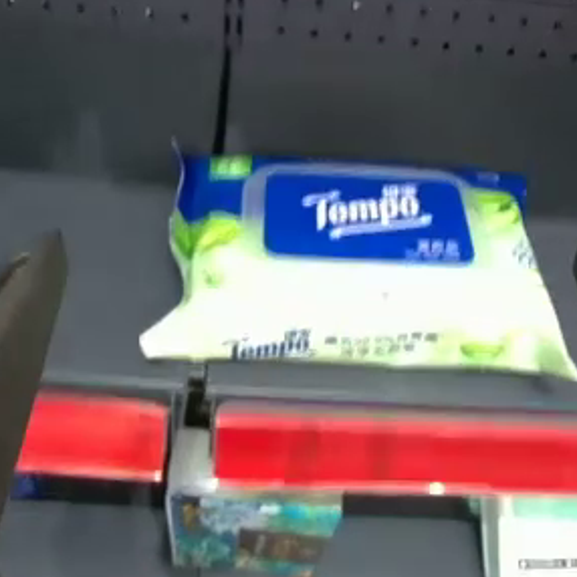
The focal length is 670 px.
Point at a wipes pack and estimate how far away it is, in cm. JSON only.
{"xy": [360, 265], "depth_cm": 30.0}
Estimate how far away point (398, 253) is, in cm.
30.5
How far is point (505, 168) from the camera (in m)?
0.438
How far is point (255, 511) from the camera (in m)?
0.513
